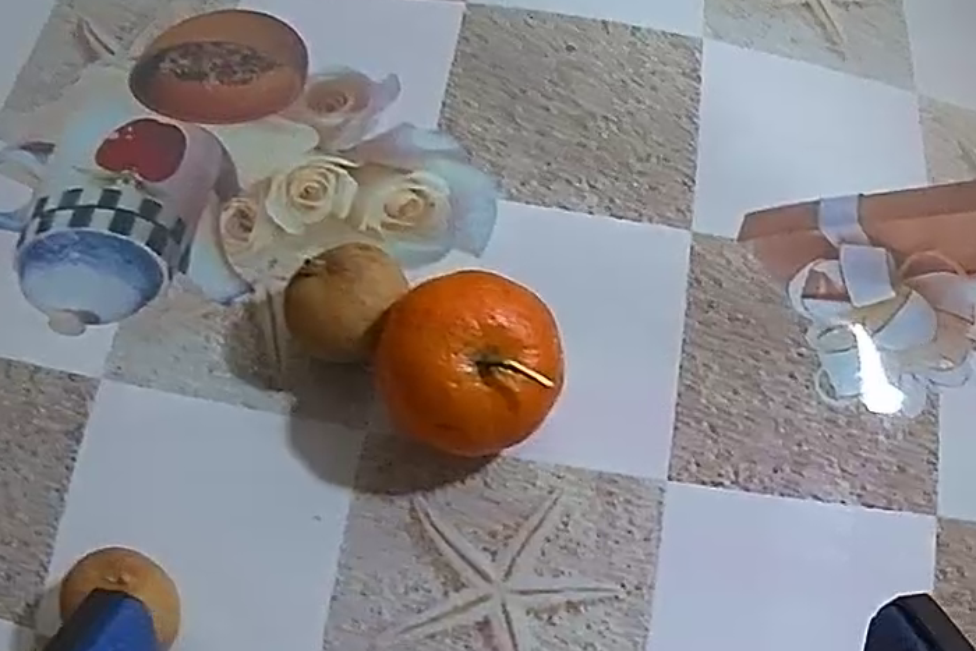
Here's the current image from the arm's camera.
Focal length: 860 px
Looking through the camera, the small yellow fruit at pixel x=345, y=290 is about 7 inches away.
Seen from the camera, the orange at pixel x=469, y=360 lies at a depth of 6 inches.
